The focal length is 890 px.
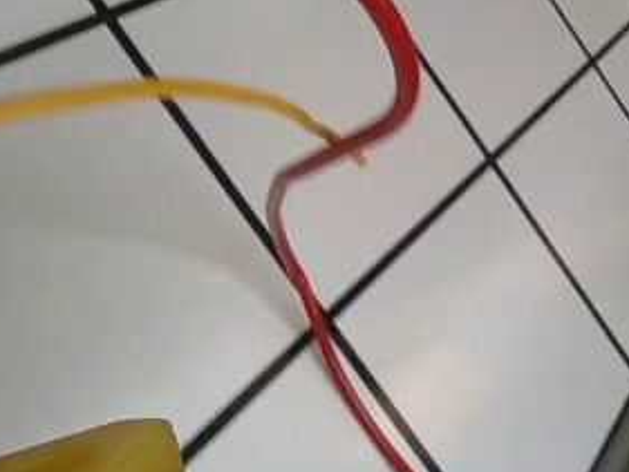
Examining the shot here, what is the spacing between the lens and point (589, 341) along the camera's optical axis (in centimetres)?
31.2

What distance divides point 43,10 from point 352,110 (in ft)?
0.314

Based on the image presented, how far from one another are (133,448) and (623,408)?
0.262 meters

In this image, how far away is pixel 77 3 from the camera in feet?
0.775

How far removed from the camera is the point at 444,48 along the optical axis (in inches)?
12.51

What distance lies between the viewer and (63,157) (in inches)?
8.71

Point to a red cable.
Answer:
[408,77]

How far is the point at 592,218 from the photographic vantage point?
0.338 m

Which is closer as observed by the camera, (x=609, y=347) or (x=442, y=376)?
(x=442, y=376)

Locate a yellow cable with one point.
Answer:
(39, 110)

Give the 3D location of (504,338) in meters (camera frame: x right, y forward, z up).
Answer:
(0.062, 0.287, -0.034)

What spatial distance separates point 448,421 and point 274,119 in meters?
0.102

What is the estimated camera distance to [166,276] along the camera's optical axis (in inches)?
8.93

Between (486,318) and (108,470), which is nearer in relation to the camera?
(108,470)

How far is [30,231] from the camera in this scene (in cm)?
21.2

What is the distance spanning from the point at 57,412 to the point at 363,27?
0.158 meters

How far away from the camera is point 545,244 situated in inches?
12.50

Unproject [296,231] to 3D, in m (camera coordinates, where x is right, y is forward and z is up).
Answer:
(-0.004, 0.254, 0.002)

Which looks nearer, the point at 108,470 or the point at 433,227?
the point at 108,470
